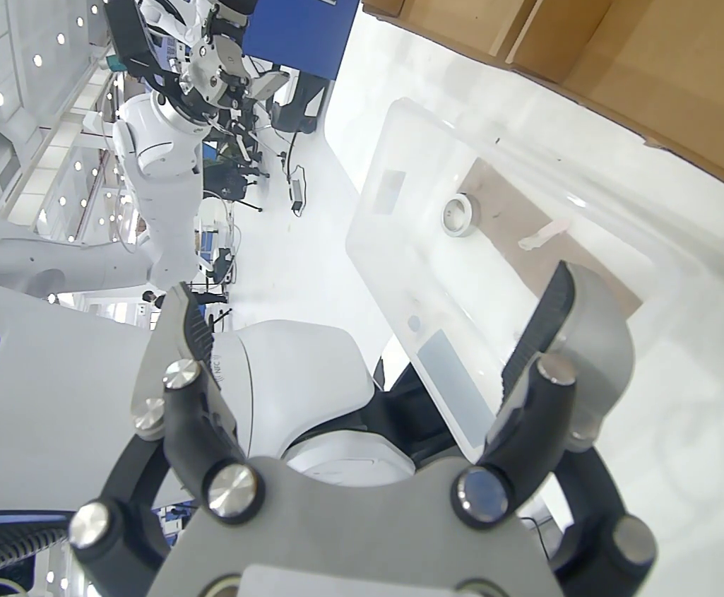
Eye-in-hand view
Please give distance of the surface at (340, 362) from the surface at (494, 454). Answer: My estimate is 48.4 cm.
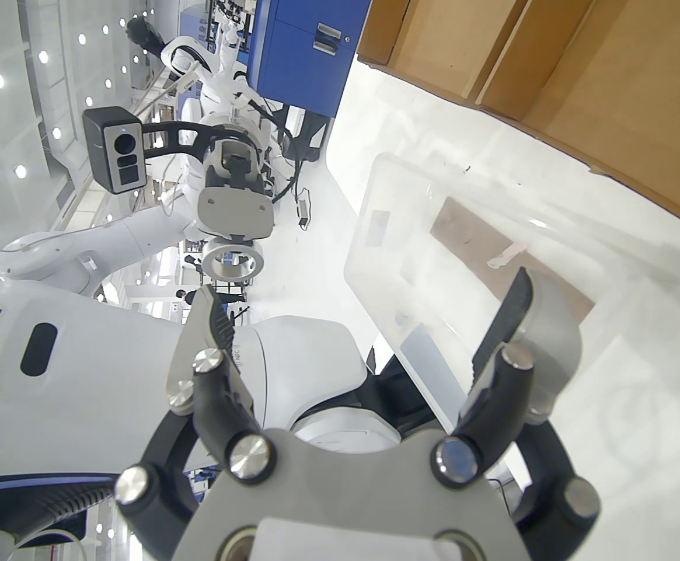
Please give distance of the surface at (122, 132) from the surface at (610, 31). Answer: My estimate is 41.9 cm.
